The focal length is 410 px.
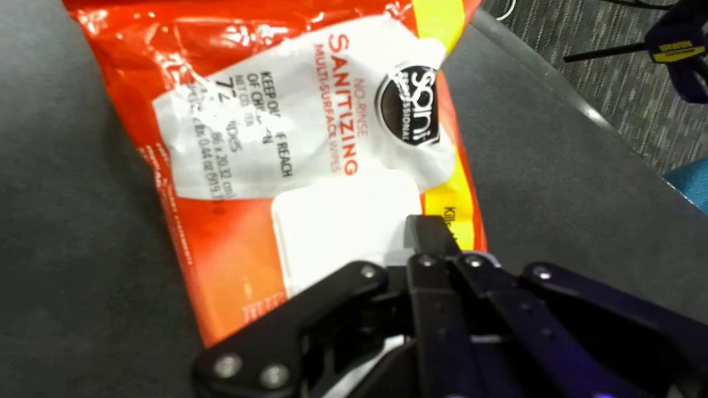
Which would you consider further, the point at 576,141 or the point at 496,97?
the point at 576,141

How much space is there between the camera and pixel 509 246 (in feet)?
0.831

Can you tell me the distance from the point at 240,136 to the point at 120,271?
9.1 centimetres

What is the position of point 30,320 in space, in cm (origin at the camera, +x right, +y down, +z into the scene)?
(-14.0, 5.2, 17.6)

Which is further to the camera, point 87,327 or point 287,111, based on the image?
point 87,327

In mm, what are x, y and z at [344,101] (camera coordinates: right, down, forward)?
(-4, -37, 152)

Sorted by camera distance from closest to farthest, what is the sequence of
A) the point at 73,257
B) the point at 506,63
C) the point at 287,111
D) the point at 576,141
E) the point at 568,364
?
the point at 568,364
the point at 287,111
the point at 73,257
the point at 506,63
the point at 576,141

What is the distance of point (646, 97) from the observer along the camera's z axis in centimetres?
144.0

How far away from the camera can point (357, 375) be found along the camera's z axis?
114 mm

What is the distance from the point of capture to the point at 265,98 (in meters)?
0.147

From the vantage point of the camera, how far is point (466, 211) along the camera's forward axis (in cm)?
18.7

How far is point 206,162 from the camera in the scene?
0.476 ft

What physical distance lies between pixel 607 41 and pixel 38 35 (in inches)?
62.17

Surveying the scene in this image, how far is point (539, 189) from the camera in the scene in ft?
0.829

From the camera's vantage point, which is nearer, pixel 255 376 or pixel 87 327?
pixel 255 376

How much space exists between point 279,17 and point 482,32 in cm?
12.6

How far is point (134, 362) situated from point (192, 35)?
0.151 meters

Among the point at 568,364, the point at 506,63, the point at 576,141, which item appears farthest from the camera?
the point at 576,141

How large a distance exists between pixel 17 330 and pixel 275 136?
14.2 cm

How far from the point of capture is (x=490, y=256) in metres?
0.131

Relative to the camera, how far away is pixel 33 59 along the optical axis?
159 mm

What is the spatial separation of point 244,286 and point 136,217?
0.065 meters

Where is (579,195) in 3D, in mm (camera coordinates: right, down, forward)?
(146, -3, 264)
